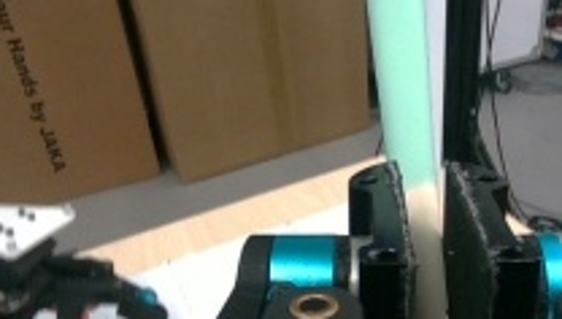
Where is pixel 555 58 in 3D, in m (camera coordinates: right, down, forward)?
(1.293, -0.481, 2.648)

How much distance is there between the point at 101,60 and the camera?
1822 millimetres

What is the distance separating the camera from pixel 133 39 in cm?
189.5

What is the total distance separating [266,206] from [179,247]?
10.8 centimetres

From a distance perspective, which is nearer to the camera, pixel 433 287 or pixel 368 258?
pixel 368 258

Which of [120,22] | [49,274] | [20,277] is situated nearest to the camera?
[20,277]

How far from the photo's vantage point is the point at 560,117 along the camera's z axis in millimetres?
2126

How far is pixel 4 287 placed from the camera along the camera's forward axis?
1.364 ft

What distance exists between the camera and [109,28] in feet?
5.887

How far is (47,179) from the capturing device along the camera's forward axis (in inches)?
74.86

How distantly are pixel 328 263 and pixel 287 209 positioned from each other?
58.8 cm

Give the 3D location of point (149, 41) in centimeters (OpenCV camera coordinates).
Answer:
(-36.1, -33.0, 174.6)

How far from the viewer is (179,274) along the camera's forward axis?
0.577m

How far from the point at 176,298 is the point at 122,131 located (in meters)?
1.456

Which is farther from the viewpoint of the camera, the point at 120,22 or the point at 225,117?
the point at 225,117

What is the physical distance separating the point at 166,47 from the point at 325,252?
1.742 m

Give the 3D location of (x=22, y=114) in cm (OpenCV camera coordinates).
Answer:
(-72.6, -12.4, 179.6)

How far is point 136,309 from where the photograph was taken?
0.458 m

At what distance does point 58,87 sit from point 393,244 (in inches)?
72.94

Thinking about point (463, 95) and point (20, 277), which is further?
point (463, 95)

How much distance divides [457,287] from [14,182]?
195.1 centimetres

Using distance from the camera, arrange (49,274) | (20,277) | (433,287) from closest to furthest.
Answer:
1. (433,287)
2. (20,277)
3. (49,274)

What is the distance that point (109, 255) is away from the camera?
0.635 m
